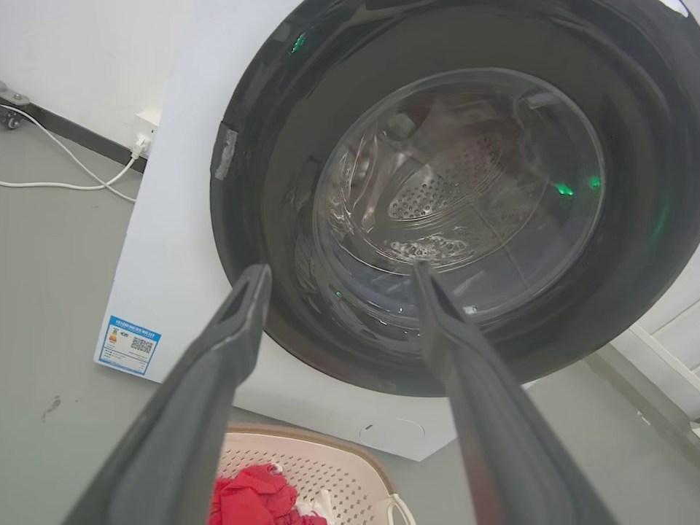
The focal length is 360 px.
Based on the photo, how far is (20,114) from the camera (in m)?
0.893

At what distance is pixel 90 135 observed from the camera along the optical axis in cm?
95.9

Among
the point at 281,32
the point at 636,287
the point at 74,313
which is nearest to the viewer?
the point at 281,32

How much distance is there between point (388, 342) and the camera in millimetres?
479

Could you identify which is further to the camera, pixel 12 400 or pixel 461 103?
pixel 12 400

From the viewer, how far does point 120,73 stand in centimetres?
86.6

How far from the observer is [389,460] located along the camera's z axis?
2.367 ft

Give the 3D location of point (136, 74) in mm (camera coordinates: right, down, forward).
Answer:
(-540, -476, 868)

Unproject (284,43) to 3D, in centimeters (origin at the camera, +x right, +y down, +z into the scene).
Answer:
(-5.3, -17.7, 27.9)

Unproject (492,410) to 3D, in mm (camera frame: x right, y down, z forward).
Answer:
(25, 26, 64)

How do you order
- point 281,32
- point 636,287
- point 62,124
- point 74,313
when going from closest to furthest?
point 281,32 < point 636,287 < point 74,313 < point 62,124

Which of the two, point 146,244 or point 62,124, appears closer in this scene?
point 146,244

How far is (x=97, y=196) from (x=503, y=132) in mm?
919

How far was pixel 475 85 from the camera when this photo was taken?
1.062ft

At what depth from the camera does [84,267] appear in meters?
0.699

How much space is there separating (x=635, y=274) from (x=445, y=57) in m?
0.319

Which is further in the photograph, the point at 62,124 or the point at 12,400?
the point at 62,124

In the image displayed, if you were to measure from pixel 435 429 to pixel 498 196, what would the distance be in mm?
447

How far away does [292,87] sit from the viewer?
0.976 ft

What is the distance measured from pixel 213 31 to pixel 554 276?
44.5 cm

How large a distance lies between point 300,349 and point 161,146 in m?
0.287

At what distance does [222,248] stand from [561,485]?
374mm

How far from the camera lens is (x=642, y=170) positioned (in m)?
0.337
